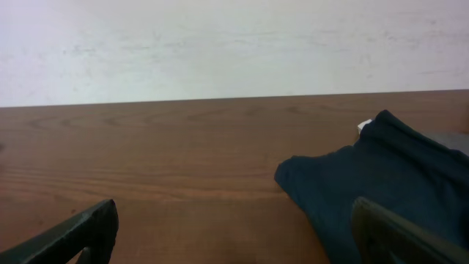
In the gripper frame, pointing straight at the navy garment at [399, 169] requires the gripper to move down.
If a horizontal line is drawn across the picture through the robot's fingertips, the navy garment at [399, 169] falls above it.
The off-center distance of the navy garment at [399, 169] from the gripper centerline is 0.222 meters to the right.
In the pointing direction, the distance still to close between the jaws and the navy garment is 0.195 meters.
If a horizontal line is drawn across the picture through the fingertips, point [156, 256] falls below it.
